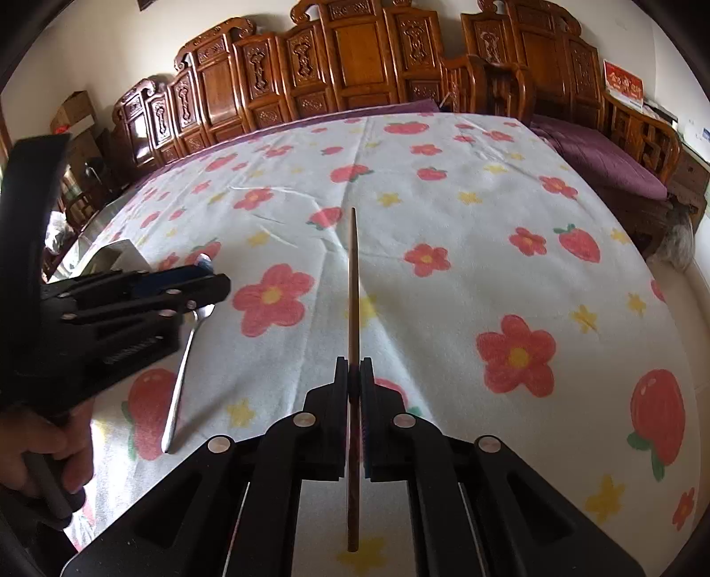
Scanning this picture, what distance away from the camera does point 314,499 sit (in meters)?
0.11

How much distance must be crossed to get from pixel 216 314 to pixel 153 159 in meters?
1.74

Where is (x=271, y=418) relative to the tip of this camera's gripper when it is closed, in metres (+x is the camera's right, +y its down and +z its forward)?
(-0.049, 0.034, 0.016)

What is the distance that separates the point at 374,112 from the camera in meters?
0.85

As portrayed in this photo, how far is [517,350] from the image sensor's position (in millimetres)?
143

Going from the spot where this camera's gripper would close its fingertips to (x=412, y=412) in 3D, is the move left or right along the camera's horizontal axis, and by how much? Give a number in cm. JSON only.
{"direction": "right", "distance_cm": 3.0}

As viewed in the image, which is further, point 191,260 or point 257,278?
point 191,260

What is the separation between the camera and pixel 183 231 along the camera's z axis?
31.5cm

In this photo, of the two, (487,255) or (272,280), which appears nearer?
(487,255)

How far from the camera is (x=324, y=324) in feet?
0.59

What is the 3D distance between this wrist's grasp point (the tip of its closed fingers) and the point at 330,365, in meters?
0.04

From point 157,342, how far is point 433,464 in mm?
108

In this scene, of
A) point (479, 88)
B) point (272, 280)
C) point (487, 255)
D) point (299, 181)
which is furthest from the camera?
point (479, 88)

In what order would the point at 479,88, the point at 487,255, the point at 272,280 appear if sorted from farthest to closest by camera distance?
1. the point at 479,88
2. the point at 272,280
3. the point at 487,255

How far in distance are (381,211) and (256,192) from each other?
0.607 ft

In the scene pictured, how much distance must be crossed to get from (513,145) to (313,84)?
39.24 inches

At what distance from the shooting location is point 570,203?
219 millimetres

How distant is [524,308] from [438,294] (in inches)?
2.44

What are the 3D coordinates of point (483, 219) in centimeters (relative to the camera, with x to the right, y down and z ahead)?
(11.8, -7.3, 22.0)

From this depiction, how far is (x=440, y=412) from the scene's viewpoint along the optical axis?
0.13m

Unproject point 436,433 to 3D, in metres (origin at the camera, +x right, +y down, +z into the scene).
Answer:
(0.025, 0.040, 0.072)

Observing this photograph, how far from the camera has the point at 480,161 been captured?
0.29 metres

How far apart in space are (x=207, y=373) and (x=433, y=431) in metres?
0.16

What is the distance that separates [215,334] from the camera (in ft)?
0.63

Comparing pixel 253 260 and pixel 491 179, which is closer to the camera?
pixel 253 260

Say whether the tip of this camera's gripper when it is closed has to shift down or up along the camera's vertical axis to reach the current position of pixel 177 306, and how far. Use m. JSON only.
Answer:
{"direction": "up", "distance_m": 0.033}

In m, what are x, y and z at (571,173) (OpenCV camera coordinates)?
(0.302, -0.175, 0.258)
